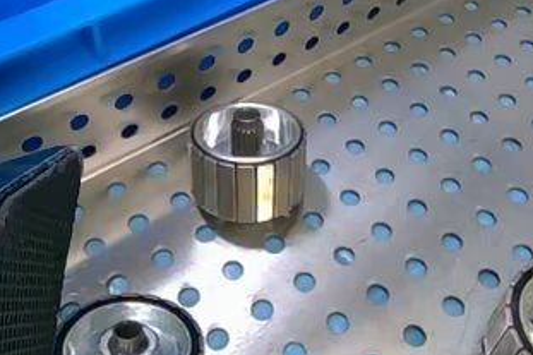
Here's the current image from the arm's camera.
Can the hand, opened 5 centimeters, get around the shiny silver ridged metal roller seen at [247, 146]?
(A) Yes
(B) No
(A)
